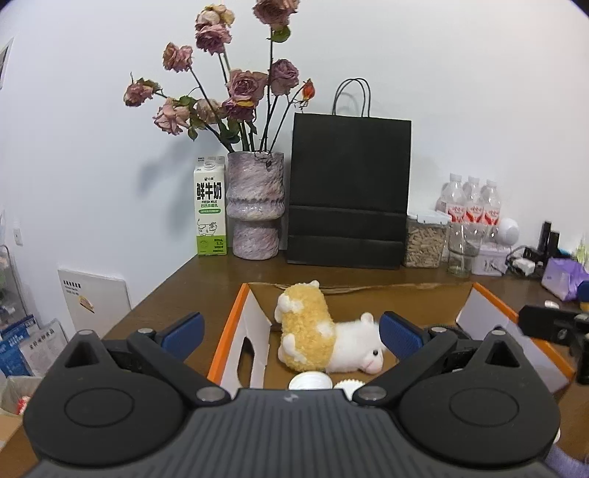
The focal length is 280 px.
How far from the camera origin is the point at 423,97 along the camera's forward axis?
1.871 ft

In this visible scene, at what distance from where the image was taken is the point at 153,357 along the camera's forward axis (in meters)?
0.07

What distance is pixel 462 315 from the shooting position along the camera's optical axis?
1.147 feet

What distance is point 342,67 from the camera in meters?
0.57

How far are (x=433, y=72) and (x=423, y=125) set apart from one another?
0.520 ft

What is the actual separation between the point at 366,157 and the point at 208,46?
38.1 cm

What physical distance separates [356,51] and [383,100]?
149 millimetres

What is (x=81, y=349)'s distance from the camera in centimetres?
7.1

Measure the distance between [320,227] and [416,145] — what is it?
1.094ft

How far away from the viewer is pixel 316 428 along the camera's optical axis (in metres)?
0.05

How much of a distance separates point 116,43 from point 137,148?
41.7cm

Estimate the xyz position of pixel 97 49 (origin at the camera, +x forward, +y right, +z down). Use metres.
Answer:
(0.584, -0.686, -0.691)

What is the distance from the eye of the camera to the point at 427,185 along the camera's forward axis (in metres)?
0.64

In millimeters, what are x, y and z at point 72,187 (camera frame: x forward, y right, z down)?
(747, -802, -215)

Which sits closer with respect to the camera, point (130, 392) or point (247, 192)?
point (130, 392)

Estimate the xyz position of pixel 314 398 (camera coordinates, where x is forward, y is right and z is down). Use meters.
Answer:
(0.057, 0.005, 0.036)

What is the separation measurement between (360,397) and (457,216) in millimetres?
669

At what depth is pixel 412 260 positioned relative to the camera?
592mm

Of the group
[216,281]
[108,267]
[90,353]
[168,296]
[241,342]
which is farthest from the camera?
[108,267]

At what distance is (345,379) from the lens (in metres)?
0.27

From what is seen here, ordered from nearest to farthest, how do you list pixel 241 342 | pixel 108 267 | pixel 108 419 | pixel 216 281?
pixel 108 419
pixel 241 342
pixel 216 281
pixel 108 267

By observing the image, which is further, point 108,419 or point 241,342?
point 241,342
